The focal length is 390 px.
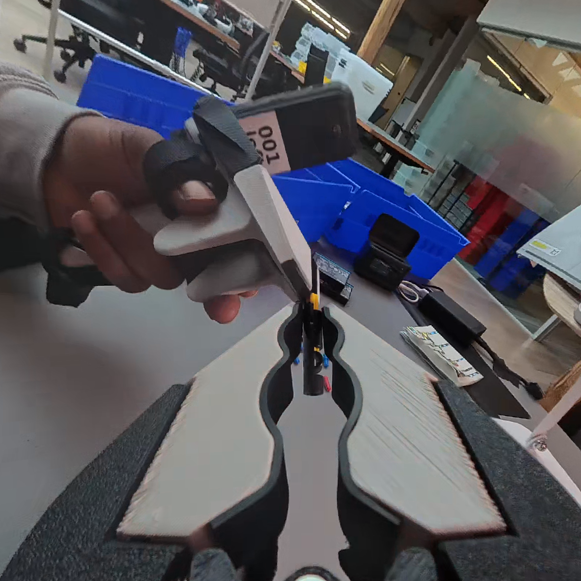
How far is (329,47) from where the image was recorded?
16.044ft

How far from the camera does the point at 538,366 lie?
3.053 metres

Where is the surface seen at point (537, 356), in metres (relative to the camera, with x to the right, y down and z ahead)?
(2.212, 0.606, 3.295)

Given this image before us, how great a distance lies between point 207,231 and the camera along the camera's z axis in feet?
0.584

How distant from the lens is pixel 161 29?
106.88 inches

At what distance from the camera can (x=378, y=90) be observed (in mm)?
4501

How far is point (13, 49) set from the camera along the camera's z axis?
9.692 feet

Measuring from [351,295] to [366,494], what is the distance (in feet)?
1.550

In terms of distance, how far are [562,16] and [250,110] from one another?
236.99 inches

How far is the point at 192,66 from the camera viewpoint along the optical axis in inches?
158.72

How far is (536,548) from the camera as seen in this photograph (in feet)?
0.176

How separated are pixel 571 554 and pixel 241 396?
0.223ft

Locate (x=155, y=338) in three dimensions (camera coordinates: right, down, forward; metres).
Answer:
(-0.096, 0.037, 0.288)

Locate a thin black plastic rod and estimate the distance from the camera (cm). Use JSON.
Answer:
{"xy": [311, 364], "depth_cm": 14.5}

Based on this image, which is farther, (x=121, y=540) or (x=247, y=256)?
(x=247, y=256)

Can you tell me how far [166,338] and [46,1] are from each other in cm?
354.7
